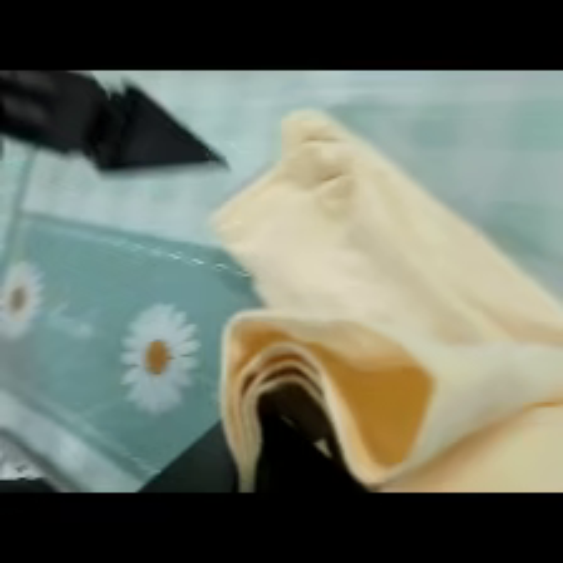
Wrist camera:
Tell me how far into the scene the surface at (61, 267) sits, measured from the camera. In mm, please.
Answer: Seen from the camera, the surface at (61, 267) lies at a depth of 759 mm.
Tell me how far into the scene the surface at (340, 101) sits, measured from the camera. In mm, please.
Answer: Seen from the camera, the surface at (340, 101) lies at a depth of 523 mm.
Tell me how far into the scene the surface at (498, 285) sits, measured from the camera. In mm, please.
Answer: Seen from the camera, the surface at (498, 285) lies at a depth of 384 mm.
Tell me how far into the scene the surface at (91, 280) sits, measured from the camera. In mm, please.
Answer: Seen from the camera, the surface at (91, 280) lies at a depth of 714 mm.
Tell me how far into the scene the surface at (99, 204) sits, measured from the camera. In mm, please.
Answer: Seen from the camera, the surface at (99, 204) lies at a depth of 732 mm.
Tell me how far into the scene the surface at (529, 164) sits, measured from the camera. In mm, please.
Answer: Seen from the camera, the surface at (529, 164) lies at a depth of 413 mm.
